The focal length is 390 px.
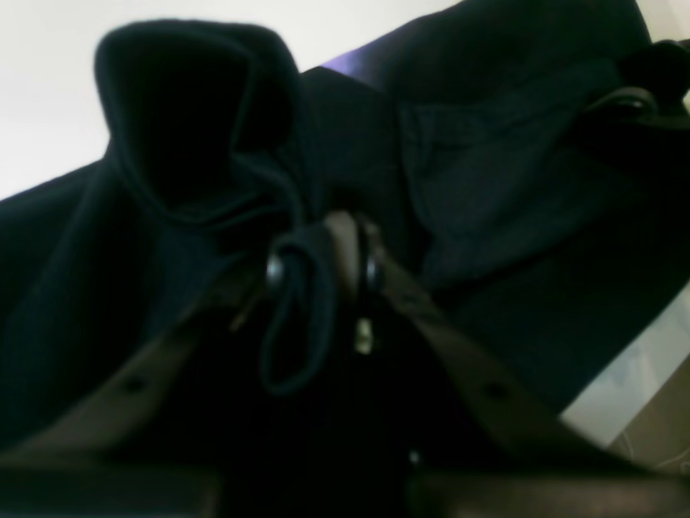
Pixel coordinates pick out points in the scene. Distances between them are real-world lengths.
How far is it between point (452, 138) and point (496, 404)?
0.158 metres

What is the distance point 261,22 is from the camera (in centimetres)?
19.2

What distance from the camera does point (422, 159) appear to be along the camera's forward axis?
0.185 m

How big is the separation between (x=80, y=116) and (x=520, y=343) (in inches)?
8.66

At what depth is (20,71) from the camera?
0.490 feet

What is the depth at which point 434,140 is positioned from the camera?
18.9 centimetres

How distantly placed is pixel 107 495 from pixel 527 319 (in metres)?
0.194

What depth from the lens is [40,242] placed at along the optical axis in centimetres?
13.4

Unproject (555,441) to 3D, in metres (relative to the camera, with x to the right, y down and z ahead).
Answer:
(0.029, 0.025, 0.056)

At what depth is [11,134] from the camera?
0.144 m

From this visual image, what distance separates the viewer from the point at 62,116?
0.152 metres

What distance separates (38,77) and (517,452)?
0.673ft

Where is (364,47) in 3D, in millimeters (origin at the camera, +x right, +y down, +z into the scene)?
(9, -106, 199)

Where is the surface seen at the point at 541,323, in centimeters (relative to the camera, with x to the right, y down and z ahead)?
(9.5, 3.1, 19.7)

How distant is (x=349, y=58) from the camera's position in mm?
195

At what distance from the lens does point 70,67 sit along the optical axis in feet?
0.513

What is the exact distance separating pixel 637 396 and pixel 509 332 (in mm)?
110
